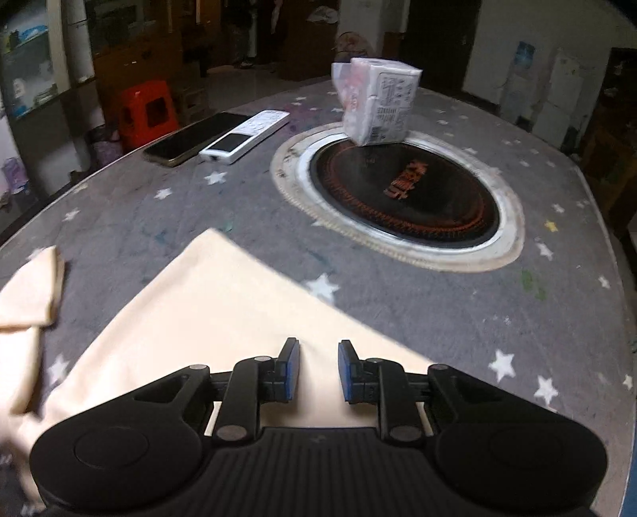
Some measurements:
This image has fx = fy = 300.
the spot at (x=393, y=328) camera range (cm) ... 19.0
the spot at (x=320, y=26) camera range (cm) ... 271.4
the spot at (x=79, y=209) camera range (cm) ... 25.3
the spot at (x=497, y=157) camera range (cm) ... 41.8
